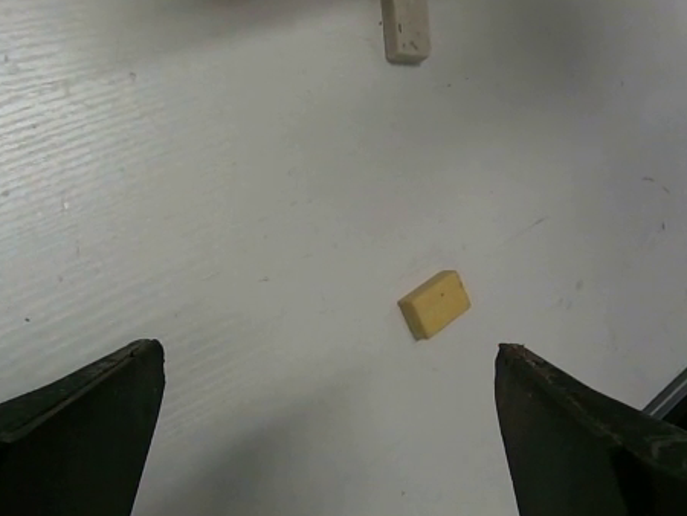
Question: Compute the depth of pixel [412, 257] in camera coordinates. I need it in m. A rough figure will do. Leave out the unit.
Answer: 0.30

Question: Compute the depth of pixel [164, 498] in camera coordinates. I need it in m. A rough figure will do. Leave out the unit.
Answer: 0.23

Question: Compute the depth of pixel [72, 319] in camera coordinates. I need it in m. A rough figure will do. Leave out the unit.
Answer: 0.22

Question: Compute the depth of pixel [478, 240] in camera coordinates. I need it in m. A rough figure will do. Leave out the unit.
Answer: 0.33

Question: Compute the depth of pixel [66, 35] in camera coordinates. I need it in m. A rough figure will do. Leave out the unit.
Answer: 0.22

Question: Compute the depth of pixel [674, 226] in camera coordinates. I need it in m. A rough figure will do. Leave out the unit.
Answer: 0.43

